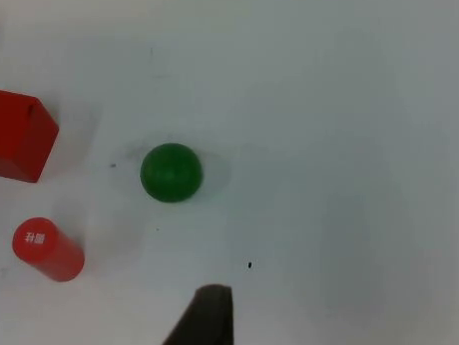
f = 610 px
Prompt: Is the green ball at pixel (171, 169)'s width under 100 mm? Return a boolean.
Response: True

